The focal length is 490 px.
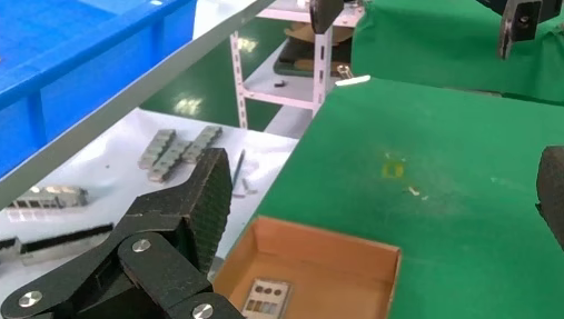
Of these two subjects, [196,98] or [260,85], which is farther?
[196,98]

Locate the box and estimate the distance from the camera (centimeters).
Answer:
(333, 287), 56.6 centimeters

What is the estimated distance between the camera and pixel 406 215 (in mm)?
658

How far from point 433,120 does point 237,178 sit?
0.373 m

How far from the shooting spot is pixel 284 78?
1.884 meters

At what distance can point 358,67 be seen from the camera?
145.6cm

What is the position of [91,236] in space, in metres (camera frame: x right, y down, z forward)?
(-0.285, 0.116, 0.791)

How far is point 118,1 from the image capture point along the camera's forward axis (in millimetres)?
484

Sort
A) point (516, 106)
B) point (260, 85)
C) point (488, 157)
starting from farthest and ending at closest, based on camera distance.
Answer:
point (260, 85) > point (516, 106) > point (488, 157)

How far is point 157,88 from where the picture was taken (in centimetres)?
43.2

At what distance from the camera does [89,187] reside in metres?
0.920

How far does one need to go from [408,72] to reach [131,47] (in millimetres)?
1170

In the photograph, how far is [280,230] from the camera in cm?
58.9

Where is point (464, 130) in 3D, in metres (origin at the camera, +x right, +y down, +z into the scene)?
(0.320, -0.050, 0.814)

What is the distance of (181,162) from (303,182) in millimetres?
323

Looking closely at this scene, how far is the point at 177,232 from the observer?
12.2cm

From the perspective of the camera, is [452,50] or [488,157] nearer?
[488,157]

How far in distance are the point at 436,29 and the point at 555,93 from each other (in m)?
0.393
